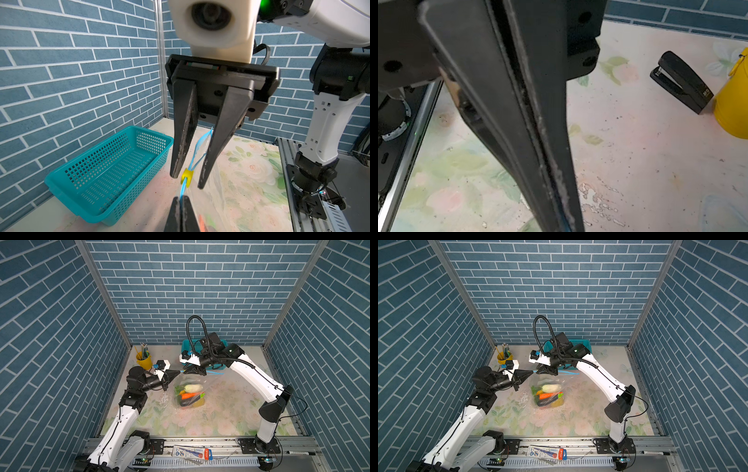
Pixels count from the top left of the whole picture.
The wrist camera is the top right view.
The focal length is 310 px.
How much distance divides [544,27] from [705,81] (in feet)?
1.712

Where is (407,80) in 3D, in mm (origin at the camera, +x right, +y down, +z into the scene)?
(-53, -11, 109)

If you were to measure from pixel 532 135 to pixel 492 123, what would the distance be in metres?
0.012

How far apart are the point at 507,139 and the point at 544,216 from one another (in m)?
0.023

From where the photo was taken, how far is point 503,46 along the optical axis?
0.307 feet

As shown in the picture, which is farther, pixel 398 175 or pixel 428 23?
pixel 398 175

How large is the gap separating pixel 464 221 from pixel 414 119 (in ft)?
0.554

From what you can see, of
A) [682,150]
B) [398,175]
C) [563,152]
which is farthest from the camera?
[682,150]

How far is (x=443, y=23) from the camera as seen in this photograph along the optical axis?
9.1cm

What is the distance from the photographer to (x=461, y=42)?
91 mm

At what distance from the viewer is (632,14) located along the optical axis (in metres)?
0.657

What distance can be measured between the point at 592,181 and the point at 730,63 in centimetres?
34.2

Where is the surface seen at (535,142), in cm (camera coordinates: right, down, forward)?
(-0.8, 0.8, 9.2)

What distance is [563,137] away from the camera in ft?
0.301

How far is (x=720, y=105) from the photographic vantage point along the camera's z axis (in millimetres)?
502

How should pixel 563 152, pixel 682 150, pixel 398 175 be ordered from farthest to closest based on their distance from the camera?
pixel 682 150 → pixel 398 175 → pixel 563 152

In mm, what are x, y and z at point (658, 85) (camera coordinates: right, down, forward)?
(163, -46, 541)

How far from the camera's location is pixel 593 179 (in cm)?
45.1

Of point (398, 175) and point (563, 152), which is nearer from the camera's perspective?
point (563, 152)

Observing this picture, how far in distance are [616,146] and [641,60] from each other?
17.1cm

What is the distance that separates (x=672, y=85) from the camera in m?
0.527

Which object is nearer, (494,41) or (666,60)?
(494,41)

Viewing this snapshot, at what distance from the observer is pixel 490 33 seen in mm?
93
